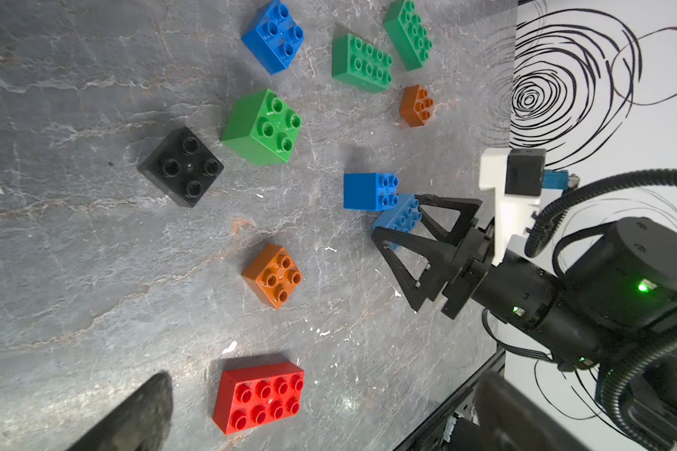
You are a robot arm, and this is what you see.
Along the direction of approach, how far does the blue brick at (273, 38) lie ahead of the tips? Close to 18 centimeters.
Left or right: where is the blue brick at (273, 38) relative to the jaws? Hmm, left.
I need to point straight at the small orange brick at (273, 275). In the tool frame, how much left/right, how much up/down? Move the gripper 3 centimeters to the left and 5 centimeters down.
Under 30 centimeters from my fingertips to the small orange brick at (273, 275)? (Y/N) Y
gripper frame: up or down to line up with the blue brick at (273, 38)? In the gripper's frame, the vertical direction toward the blue brick at (273, 38) is up.
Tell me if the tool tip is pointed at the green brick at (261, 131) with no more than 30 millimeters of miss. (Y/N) N
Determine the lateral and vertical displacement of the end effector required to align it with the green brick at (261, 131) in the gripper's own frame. In gripper coordinates, pointing the fingers straight at the green brick at (261, 131) calls for a shift of 4 centimeters to the left and 4 centimeters up.
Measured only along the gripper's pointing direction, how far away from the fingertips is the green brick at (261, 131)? 12 centimeters.
